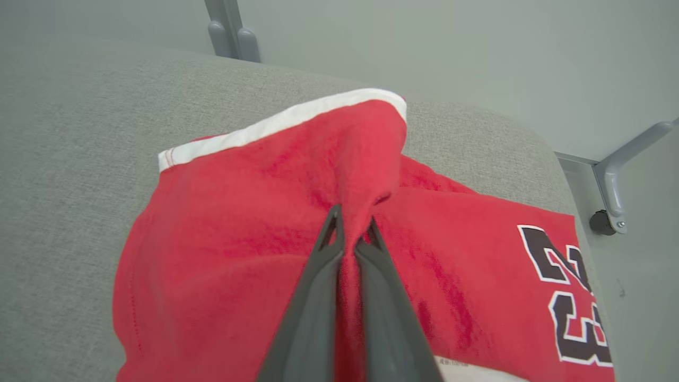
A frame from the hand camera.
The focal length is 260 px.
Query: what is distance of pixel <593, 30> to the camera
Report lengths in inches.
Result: Depth: 16.9 in.
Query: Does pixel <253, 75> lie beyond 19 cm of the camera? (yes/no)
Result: Yes.
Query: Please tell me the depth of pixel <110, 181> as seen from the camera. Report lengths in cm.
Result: Estimated at 20.3 cm.
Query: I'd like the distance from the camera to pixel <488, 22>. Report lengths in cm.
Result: 45.2 cm from the camera.
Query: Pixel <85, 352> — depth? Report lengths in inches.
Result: 5.9 in or so.
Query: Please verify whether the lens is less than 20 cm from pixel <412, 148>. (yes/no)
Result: No.
